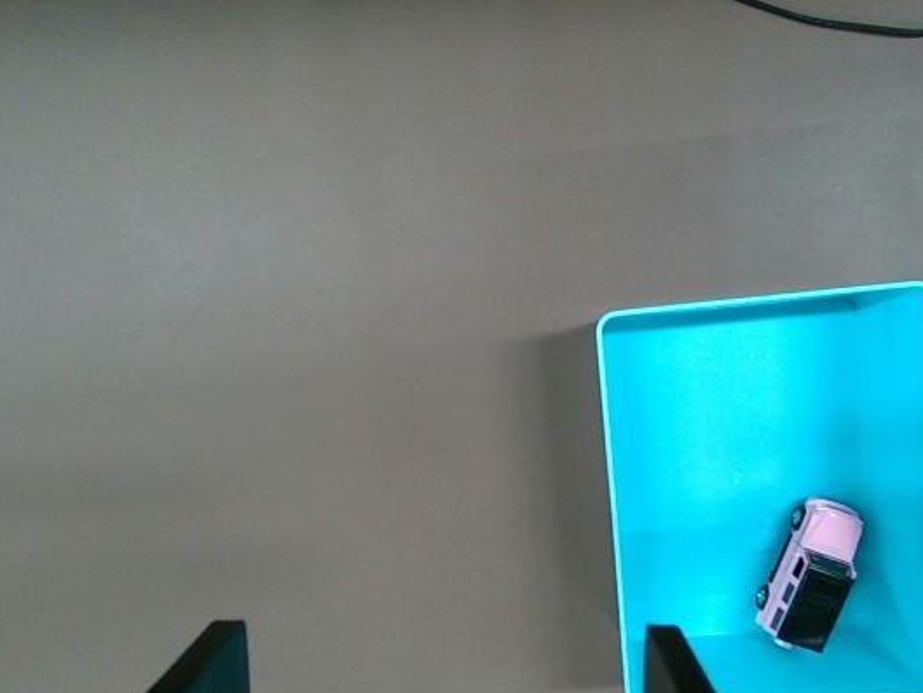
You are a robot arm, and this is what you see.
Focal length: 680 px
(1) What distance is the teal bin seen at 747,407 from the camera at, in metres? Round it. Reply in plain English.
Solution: The camera sees the teal bin seen at 747,407 at a depth of 0.59 m.
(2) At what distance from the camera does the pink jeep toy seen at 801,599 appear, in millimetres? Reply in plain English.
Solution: The z-distance from the camera to the pink jeep toy seen at 801,599 is 559 mm.
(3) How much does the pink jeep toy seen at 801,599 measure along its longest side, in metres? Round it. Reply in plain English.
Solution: Measured along its longest side, the pink jeep toy seen at 801,599 is about 0.13 m.
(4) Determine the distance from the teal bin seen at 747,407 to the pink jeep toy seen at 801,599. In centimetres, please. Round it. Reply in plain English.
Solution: The direct distance between the teal bin seen at 747,407 and the pink jeep toy seen at 801,599 works out to 17 cm.
